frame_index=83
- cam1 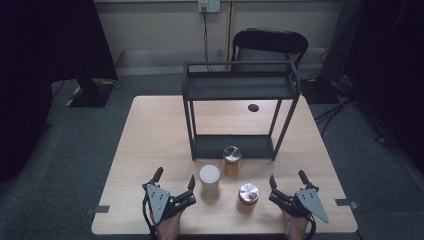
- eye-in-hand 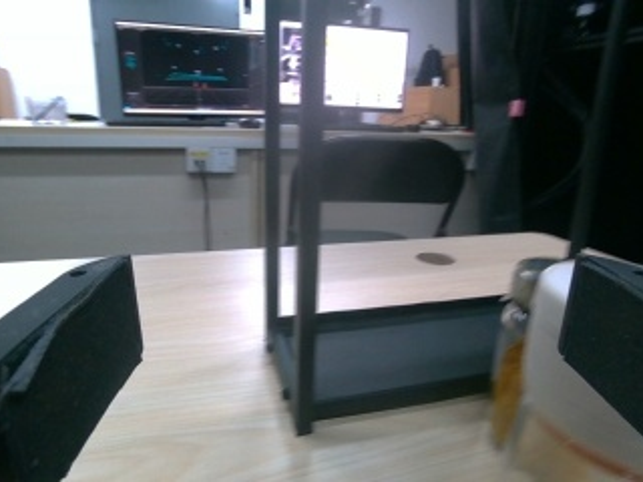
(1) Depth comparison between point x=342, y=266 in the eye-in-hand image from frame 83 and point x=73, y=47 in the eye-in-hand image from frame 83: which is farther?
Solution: Point x=73, y=47 in the eye-in-hand image from frame 83.
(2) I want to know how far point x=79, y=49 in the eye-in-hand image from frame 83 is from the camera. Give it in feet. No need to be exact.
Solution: Approx. 11 feet.
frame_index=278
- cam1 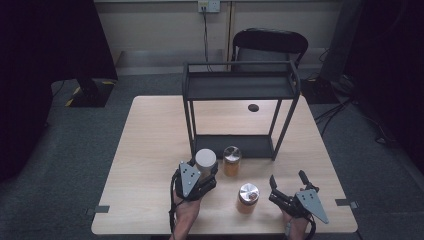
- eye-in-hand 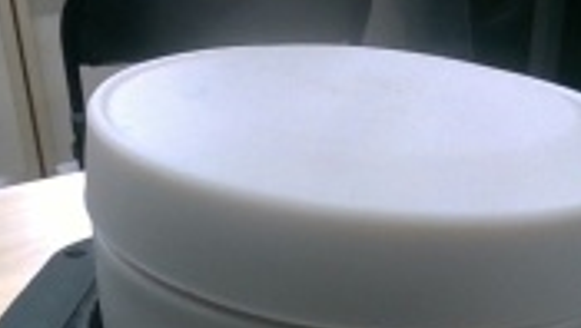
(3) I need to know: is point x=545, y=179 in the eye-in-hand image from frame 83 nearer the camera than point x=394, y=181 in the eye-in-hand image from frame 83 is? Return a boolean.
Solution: False
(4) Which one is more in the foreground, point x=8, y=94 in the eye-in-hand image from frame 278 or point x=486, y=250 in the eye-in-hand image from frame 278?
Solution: Point x=486, y=250 in the eye-in-hand image from frame 278.
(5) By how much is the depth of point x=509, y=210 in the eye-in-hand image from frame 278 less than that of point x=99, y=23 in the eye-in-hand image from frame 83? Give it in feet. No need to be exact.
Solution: 10 feet.
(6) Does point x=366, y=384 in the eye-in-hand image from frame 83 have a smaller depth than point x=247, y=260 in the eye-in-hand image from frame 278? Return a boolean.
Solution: False
